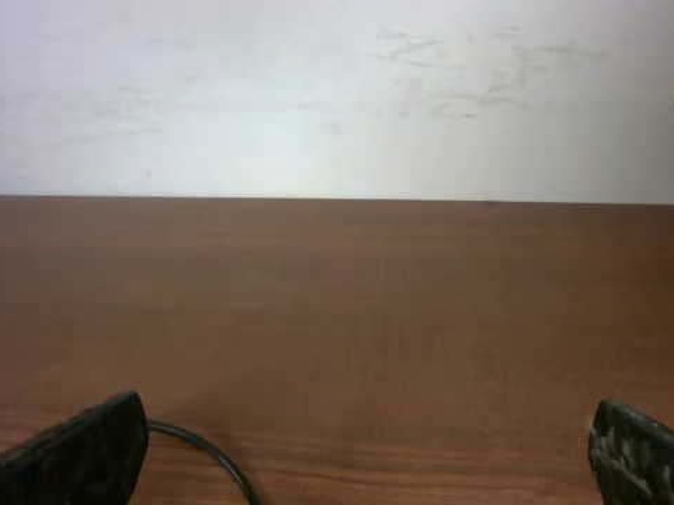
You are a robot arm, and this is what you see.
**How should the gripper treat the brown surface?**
Touch lightly, avoid scratching it.

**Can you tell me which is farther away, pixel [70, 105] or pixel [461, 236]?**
Pixel [70, 105]

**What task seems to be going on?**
No clear task is visible.

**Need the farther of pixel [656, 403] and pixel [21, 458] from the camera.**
Pixel [656, 403]

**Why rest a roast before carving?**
Resting helps the meat keep its juices when it is cut.

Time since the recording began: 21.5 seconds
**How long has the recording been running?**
21.5 seconds

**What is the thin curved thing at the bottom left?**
It looks like a black cable.

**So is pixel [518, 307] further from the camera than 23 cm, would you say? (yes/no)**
Yes

